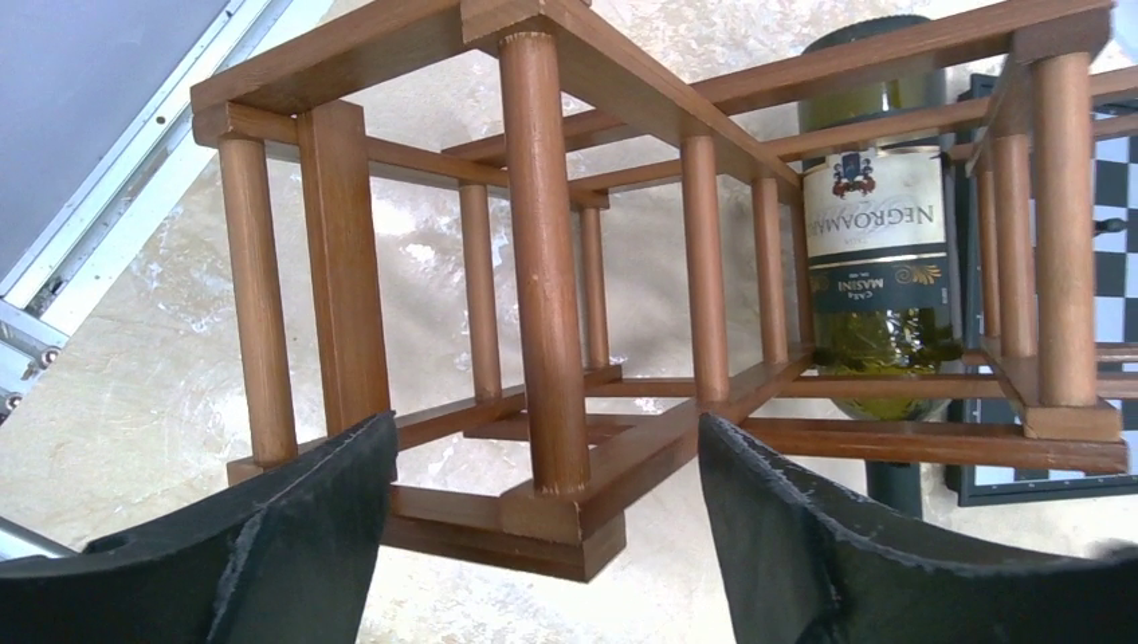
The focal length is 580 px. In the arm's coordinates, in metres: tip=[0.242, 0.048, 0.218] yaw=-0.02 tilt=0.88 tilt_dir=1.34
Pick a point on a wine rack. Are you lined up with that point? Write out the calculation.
Wine rack: at (542, 529)
Going straight down, the gripper lands at: (546, 421)
Offset right in the image ≈ -0.008 m
Offset up in the image ≈ -0.016 m
Image right, in the arm's axes = (cos(yaw), sin(yaw)) = (cos(-0.02), sin(-0.02)) = (1.000, -0.020)
Image up, in the arm's axes = (-sin(yaw), cos(yaw)) = (0.020, 1.000)
Move = offset right * image right + offset up * image up = -0.008 * (1.000, -0.020) + (-0.016) * (0.020, 1.000) = (-0.008, -0.016) m
New position = tip + move = (0.242, 0.048) + (-0.008, -0.016) = (0.234, 0.032) m
Length of the move = sqrt((-0.008)^2 + (-0.016)^2) = 0.018 m
Lined up (within 0.02 m)? 0.018 < 0.02, so yes
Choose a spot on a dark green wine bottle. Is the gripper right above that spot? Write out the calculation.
Dark green wine bottle: at (879, 222)
Going straight down, the gripper lands at: (546, 421)
Offset right in the image ≈ 0.191 m
Offset up in the image ≈ 0.081 m
Image right, in the arm's axes = (cos(yaw), sin(yaw)) = (cos(-0.02), sin(-0.02)) = (1.000, -0.020)
Image up, in the arm's axes = (-sin(yaw), cos(yaw)) = (0.020, 1.000)
Move = offset right * image right + offset up * image up = 0.191 * (1.000, -0.020) + 0.081 * (0.020, 1.000) = (0.193, 0.077) m
New position = tip + move = (0.242, 0.048) + (0.193, 0.077) = (0.435, 0.125) m
Length of the move = sqrt(0.193^2 + 0.077^2) = 0.208 m
Lined up (within 0.02 m)? 0.208 >= 0.02, so no
